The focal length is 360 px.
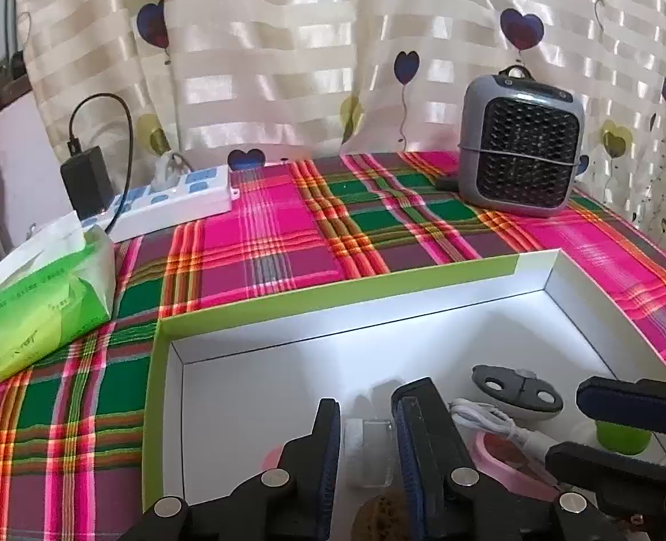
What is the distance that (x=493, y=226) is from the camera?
294mm

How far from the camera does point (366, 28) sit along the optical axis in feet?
1.107

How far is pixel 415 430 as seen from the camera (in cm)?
9.2

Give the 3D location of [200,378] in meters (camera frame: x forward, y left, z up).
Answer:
(0.172, 0.071, -0.055)

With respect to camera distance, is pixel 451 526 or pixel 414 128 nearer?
pixel 451 526

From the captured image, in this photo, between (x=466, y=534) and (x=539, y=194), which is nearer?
(x=466, y=534)

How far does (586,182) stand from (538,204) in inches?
12.23

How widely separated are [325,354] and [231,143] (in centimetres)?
31.9

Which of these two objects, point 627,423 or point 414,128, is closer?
point 627,423

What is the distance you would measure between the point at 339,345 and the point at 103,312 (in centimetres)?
15.9

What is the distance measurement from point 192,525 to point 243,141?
411 mm

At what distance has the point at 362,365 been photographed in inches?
6.91

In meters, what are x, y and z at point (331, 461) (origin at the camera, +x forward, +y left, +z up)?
(0.085, 0.001, -0.051)

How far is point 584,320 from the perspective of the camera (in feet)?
0.587

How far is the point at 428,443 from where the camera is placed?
8.5 cm

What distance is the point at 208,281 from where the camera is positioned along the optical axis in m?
0.243

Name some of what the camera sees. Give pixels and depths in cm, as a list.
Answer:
- tabletop [276,226]: 30.3 cm
- box [264,325]: 17.7 cm

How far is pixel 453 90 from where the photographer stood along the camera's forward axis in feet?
1.346
